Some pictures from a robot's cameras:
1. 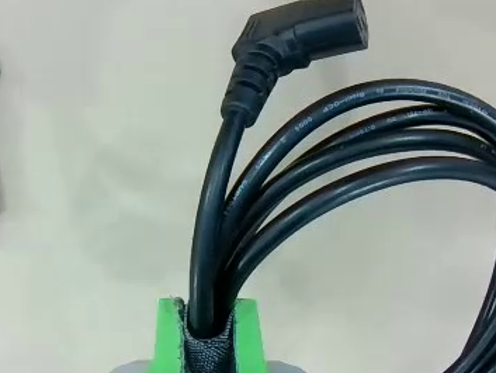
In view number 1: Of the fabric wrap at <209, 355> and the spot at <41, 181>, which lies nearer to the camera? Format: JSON {"answer": "fabric wrap at <209, 355>"}
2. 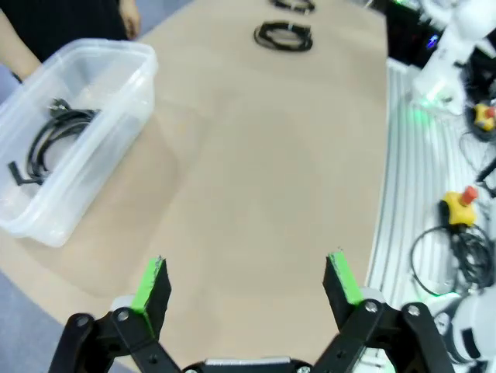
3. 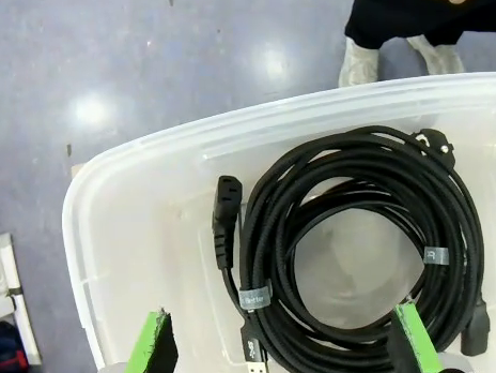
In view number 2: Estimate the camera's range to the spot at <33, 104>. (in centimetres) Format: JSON {"answer_cm": 35.8}
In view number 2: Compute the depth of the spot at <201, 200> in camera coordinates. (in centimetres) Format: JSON {"answer_cm": 38.2}
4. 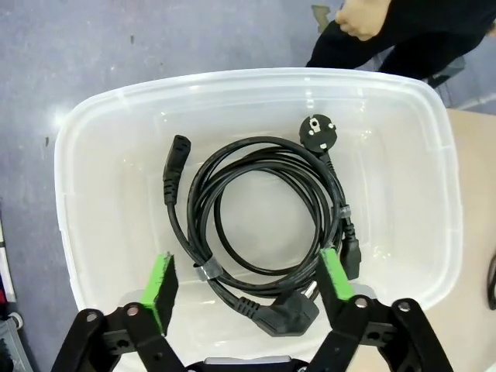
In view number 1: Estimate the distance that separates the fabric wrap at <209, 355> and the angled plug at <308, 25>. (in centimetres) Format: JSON {"answer_cm": 9.6}
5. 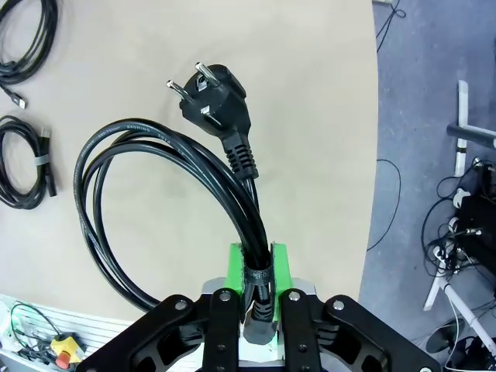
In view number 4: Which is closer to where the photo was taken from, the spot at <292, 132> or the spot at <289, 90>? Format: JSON {"answer": "spot at <289, 90>"}
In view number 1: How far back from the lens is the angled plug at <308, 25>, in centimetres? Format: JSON {"answer_cm": 13.2}
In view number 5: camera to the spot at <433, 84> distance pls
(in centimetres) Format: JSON {"answer_cm": 108.2}
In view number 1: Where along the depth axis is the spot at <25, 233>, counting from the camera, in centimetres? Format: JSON {"answer_cm": 27.0}
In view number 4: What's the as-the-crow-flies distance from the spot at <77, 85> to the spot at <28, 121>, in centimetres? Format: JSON {"answer_cm": 29.9}
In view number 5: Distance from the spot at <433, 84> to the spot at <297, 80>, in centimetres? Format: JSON {"answer_cm": 123.6}
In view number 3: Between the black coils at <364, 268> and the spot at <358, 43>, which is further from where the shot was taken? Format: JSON {"answer": "spot at <358, 43>"}
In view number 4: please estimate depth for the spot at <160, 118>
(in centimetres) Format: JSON {"answer_cm": 21.5}
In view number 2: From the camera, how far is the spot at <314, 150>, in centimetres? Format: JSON {"answer_cm": 44.3}
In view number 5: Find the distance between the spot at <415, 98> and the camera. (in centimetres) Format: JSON {"answer_cm": 111.4}
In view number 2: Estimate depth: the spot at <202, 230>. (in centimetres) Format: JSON {"answer_cm": 35.9}
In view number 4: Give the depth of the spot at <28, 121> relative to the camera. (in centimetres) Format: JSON {"answer_cm": 101.7}
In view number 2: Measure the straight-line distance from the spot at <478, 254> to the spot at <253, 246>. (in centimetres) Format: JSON {"answer_cm": 58.9}
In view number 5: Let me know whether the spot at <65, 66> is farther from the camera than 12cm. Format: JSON {"answer": true}
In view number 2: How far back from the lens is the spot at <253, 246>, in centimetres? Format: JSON {"answer_cm": 35.5}
